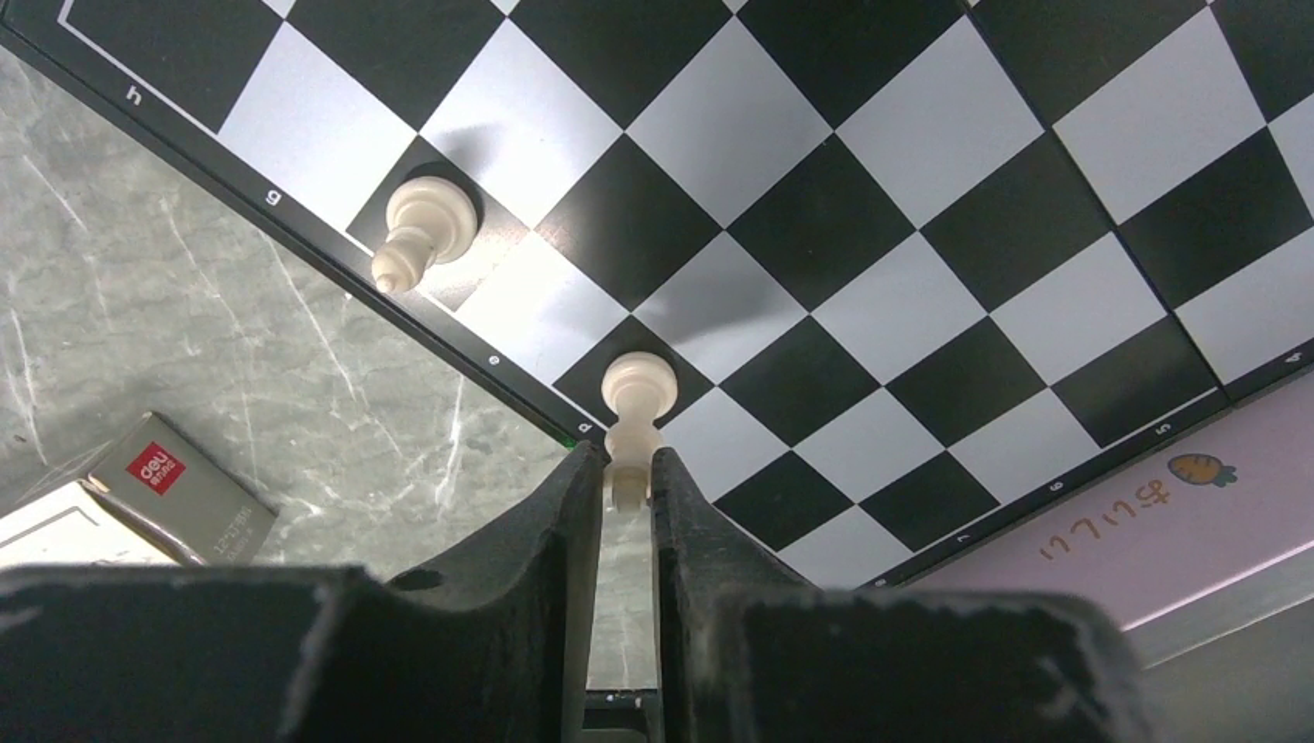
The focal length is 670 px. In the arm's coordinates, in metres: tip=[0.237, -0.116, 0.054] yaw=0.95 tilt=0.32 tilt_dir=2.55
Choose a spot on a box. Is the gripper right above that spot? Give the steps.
Box: at (152, 510)
Spot straight below the gripper: (631, 413)
Error right in the picture ≈ -0.144 m
Error up in the picture ≈ -0.046 m
Picture right, in the arm's axes = (cos(yaw), sin(yaw)) = (cos(0.95), sin(0.95)) = (0.582, 0.813)
Picture up, in the arm's axes = (-sin(yaw), cos(yaw)) = (-0.813, 0.582)
Move = error right × picture right + error up × picture up = -0.144 × (0.582, 0.813) + (-0.046) × (-0.813, 0.582) = (-0.046, -0.144) m
Goal = tip + move = (0.237, -0.116) + (-0.046, -0.144) = (0.191, -0.260) m
Length of the move = √((-0.046)² + (-0.144)²) = 0.151 m
Lined up (within 0.02 m)? 0.151 ≥ 0.02, so no
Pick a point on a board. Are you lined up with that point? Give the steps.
Board: at (933, 212)
Spot straight below the gripper: (631, 413)
Error right in the picture ≈ 0.068 m
Error up in the picture ≈ 0.046 m
Picture right, in the arm's axes = (cos(yaw), sin(yaw)) = (cos(0.95), sin(0.95)) = (0.582, 0.813)
Picture up, in the arm's axes = (-sin(yaw), cos(yaw)) = (-0.813, 0.582)
Move = error right × picture right + error up × picture up = 0.068 × (0.582, 0.813) + 0.046 × (-0.813, 0.582) = (0.002, 0.082) m
Goal = tip + move = (0.237, -0.116) + (0.002, 0.082) = (0.239, -0.034) m
Length of the move = √(0.002² + 0.082²) = 0.082 m
Lined up (within 0.02 m)? 0.082 ≥ 0.02, so no
